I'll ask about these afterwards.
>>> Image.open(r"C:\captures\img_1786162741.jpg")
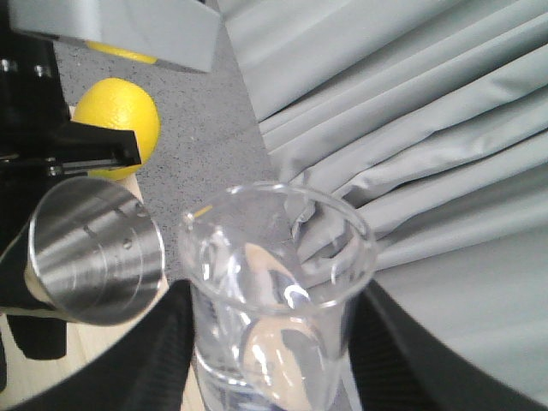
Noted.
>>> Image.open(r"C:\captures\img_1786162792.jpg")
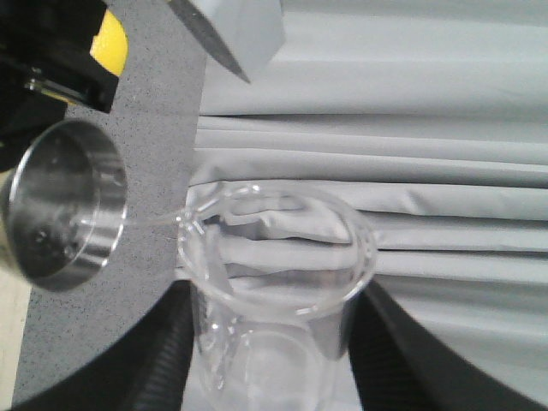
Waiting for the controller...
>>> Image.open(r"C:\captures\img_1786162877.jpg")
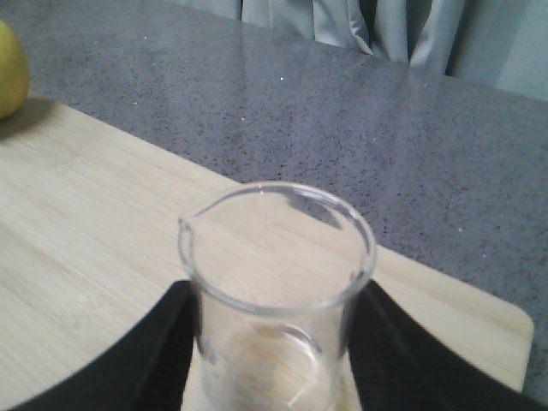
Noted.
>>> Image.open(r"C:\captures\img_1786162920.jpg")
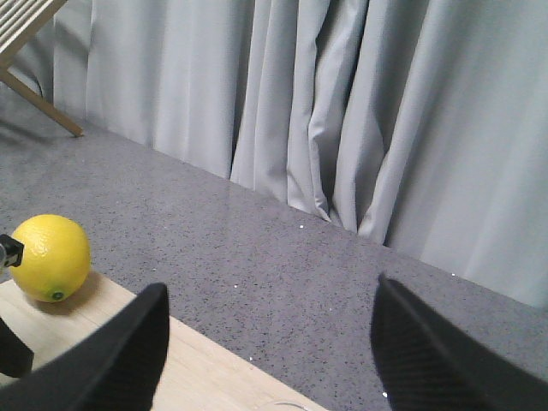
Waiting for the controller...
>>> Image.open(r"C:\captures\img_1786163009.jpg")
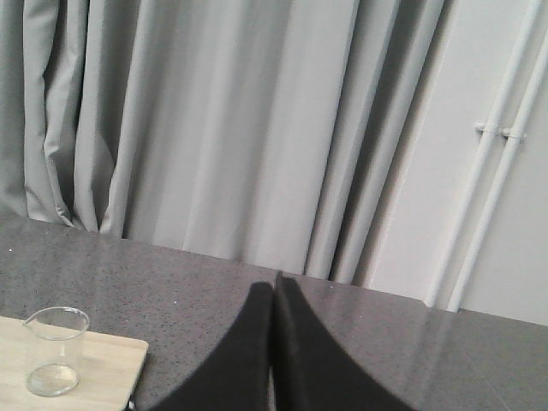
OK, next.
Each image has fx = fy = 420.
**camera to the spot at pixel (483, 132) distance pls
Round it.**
75 cm

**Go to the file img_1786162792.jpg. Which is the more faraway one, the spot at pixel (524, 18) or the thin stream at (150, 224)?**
the spot at pixel (524, 18)

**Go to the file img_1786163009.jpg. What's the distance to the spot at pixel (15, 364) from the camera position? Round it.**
39 cm

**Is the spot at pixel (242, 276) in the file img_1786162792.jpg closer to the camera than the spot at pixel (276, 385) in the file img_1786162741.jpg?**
no

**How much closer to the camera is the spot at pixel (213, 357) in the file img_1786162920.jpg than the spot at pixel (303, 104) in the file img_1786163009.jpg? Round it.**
39 cm

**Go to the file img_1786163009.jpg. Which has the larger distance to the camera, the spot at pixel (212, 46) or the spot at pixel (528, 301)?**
the spot at pixel (528, 301)

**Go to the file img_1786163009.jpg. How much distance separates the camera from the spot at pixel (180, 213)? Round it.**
79 cm

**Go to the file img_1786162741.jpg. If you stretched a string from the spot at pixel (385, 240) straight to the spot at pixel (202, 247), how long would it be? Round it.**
54 cm

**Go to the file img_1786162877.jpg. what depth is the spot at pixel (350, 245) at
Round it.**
12 cm

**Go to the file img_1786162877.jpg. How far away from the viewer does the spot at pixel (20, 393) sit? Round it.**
13 cm

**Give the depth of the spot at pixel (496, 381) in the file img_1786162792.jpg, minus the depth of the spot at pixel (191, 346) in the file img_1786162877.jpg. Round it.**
-4 cm

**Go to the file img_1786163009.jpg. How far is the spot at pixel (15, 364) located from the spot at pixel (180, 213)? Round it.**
42 cm

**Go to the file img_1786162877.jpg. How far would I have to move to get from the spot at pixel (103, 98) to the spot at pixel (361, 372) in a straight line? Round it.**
33 cm

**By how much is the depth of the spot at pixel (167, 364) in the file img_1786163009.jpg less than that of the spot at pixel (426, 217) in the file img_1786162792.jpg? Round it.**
14 cm

